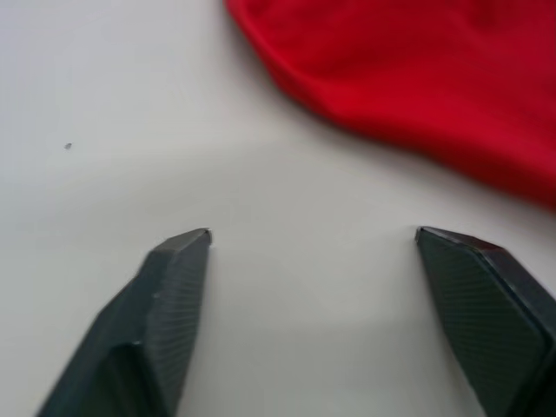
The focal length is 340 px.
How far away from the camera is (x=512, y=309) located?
0.203ft

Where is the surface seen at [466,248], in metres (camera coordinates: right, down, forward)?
(0.042, 0.009, 0.075)

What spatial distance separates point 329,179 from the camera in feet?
0.383

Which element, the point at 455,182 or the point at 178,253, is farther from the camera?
the point at 455,182

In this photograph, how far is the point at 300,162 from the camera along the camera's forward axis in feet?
0.399

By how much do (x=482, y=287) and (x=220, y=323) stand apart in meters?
0.066

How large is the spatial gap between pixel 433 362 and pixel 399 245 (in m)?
0.033

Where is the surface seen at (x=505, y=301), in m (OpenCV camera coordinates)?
(0.043, 0.018, 0.063)

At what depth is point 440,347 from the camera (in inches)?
3.44

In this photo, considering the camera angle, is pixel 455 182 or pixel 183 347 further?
pixel 455 182

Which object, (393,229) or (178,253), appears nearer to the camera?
(178,253)

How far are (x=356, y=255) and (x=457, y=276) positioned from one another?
0.102ft

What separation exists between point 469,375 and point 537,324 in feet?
0.076

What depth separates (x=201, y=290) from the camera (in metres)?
0.094

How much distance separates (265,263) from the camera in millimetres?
105

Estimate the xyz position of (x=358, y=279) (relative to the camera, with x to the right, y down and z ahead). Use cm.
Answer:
(2.4, 2.1, 10.0)

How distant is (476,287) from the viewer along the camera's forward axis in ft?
0.233

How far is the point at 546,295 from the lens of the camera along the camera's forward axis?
6.2 cm

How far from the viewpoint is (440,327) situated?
9.0 cm

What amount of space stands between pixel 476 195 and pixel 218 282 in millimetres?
85
